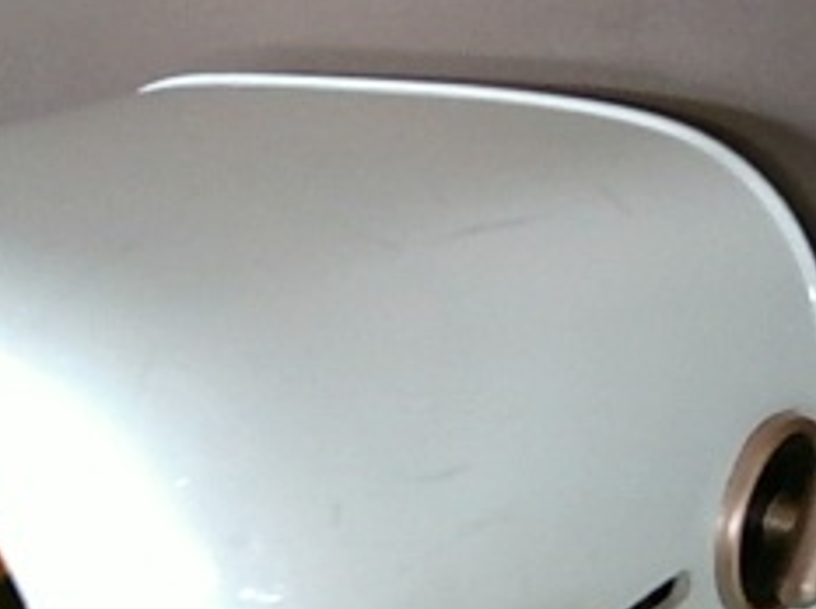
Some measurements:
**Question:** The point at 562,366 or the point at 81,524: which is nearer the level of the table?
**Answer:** the point at 562,366

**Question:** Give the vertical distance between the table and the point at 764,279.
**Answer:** 0.03 meters

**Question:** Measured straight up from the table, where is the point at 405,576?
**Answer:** 0.13 meters

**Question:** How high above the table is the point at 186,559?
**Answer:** 0.16 meters

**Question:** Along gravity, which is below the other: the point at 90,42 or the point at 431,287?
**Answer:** the point at 90,42

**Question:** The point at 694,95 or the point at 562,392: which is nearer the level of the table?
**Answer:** the point at 694,95

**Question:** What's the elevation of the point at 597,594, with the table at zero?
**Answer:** 0.10 meters

